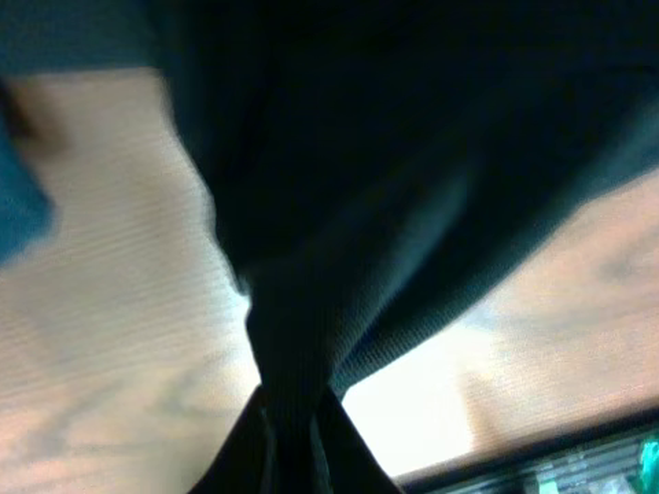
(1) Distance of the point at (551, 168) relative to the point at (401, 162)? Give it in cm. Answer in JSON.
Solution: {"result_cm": 7.2}
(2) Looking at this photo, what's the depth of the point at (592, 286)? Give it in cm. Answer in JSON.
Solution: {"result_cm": 30.5}
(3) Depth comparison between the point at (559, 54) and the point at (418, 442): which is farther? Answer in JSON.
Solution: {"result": "point at (418, 442)"}
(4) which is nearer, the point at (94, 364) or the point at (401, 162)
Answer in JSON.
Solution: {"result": "point at (401, 162)"}
